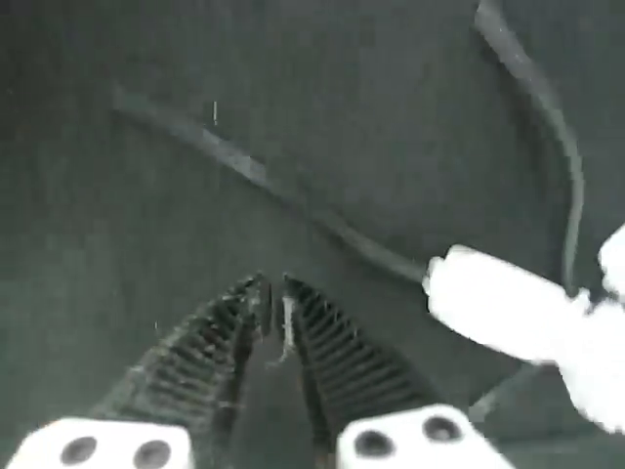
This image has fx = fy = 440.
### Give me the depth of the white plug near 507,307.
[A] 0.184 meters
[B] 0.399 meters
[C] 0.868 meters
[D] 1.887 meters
A

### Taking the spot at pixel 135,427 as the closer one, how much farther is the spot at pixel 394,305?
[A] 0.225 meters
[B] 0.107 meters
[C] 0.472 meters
B

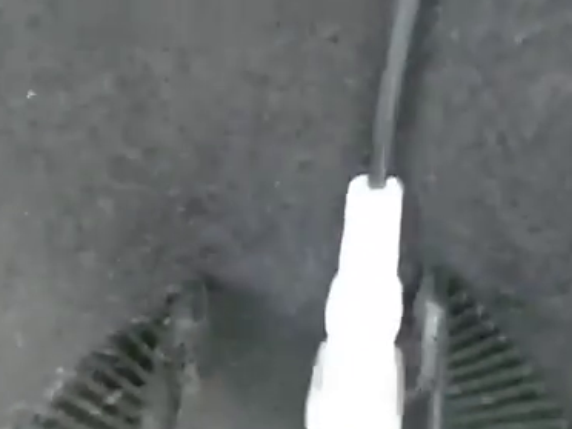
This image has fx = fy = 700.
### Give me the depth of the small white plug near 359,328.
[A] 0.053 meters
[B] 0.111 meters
B

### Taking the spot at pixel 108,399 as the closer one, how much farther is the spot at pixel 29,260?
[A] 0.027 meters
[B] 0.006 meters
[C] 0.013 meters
A

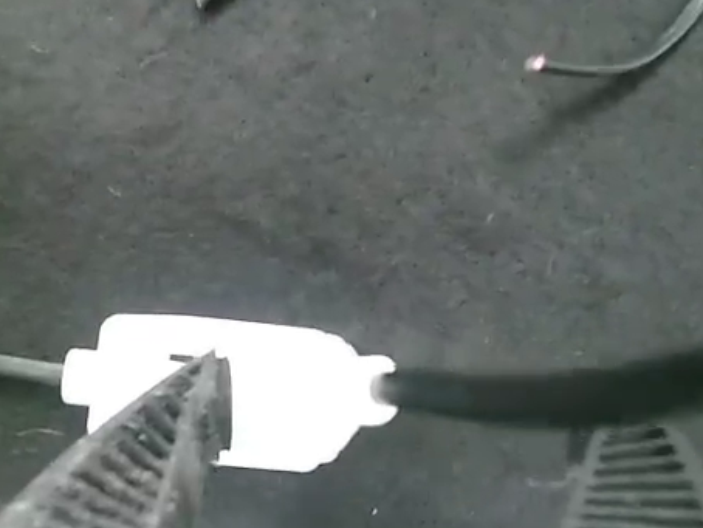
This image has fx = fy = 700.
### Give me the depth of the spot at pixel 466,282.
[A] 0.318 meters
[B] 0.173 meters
B

